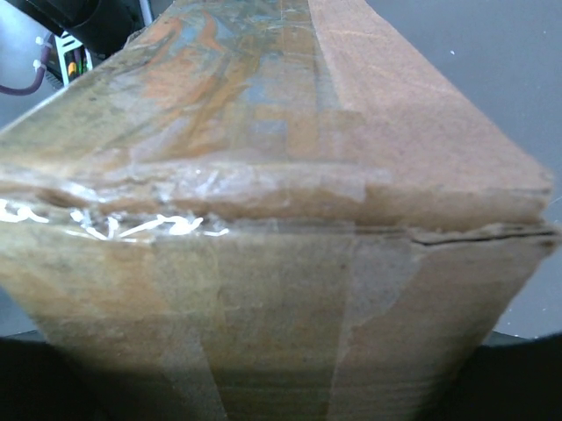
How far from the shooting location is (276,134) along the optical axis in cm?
5.5

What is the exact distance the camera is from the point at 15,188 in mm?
49

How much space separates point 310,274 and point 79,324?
0.041 meters

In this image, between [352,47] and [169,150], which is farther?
[352,47]

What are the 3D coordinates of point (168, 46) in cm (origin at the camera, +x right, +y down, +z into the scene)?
(-2.7, -4.0, 8.2)

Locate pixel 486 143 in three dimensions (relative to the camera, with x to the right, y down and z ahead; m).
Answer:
(0.035, -0.012, 0.058)

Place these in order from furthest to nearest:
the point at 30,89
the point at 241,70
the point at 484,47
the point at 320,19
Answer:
the point at 30,89, the point at 484,47, the point at 320,19, the point at 241,70

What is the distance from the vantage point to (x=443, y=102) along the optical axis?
6.7 centimetres

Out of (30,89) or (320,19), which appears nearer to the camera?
(320,19)

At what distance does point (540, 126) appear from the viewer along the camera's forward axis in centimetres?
30.5

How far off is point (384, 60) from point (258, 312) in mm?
63

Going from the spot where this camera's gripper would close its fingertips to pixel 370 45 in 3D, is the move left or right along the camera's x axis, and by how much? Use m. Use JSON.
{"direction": "right", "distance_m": 0.026}

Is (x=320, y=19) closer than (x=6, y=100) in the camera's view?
Yes

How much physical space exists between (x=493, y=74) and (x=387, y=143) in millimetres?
338

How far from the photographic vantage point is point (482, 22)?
322 millimetres

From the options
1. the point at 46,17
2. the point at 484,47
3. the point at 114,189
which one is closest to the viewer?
the point at 114,189

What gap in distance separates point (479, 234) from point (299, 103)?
0.120 ft

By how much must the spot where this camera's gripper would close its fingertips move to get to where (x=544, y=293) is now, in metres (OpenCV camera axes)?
(0.233, 0.049, 0.146)

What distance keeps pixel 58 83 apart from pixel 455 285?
19.62 inches

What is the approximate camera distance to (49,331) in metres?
0.059

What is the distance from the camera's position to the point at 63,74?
413mm

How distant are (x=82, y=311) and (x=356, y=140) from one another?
0.054 meters

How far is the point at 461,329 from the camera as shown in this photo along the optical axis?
0.190ft

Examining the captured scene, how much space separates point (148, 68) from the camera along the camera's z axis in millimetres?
72

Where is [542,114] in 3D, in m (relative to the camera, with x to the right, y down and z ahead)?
(0.235, -0.089, 0.306)

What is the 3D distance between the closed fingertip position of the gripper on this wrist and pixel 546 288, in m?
0.279

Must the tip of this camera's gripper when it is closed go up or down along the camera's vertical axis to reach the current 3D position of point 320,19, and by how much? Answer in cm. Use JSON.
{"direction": "up", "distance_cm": 7.6}
